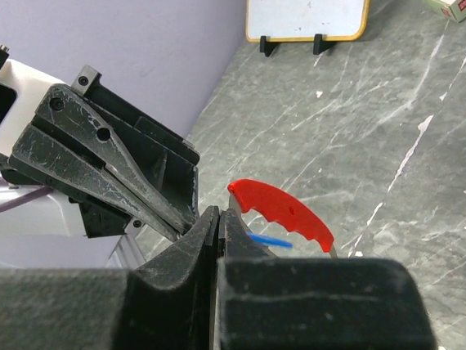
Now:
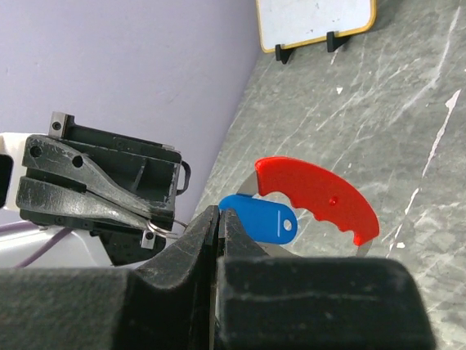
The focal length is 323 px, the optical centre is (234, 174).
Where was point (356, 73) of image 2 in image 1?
[338, 80]
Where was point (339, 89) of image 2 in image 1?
[319, 93]
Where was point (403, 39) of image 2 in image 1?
[387, 55]
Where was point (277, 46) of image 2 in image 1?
[262, 37]
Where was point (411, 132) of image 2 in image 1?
[383, 147]
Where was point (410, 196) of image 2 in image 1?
[374, 209]
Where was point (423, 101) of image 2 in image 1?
[397, 120]
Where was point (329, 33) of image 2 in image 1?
[317, 35]
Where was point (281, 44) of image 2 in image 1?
[267, 36]
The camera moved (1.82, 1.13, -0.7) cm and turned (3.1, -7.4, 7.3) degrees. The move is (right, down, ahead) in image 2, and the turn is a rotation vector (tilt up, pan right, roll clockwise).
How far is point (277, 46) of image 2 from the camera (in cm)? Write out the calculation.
Same point in image 1: (262, 37)
Lens distortion: small
Corrected for the turn = (262, 37) rotated by (-3.1, 7.4, -7.3) degrees = (287, 50)
Shift in x = 287 − 277 = 10 px
Pixels from centre = 287 − 234 = 53 px
Depth = (focal length × move right − pixels from centre × move ahead) ÷ shift = (323 × 1.82 − 53 × (-0.7)) ÷ 10 = (587.86 − (-37.1)) ÷ 10 = 624.96 ÷ 10 = 62.5 cm
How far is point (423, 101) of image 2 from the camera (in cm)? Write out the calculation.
Same point in image 1: (397, 120)
Lens distortion: small
Corrected for the turn = (397, 120) rotated by (-3.1, 7.4, -7.3) degrees = (443, 110)
Shift in x = 443 − 423 = 20 px
Pixels from centre = 443 − 234 = 209 px
Depth = (focal length × move right − pixels from centre × move ahead) ÷ shift = (323 × 1.82 − 209 × (-0.7)) ÷ 20 = (587.86 − (-146.3)) ÷ 20 = 734.16 ÷ 20 = 36.7 cm
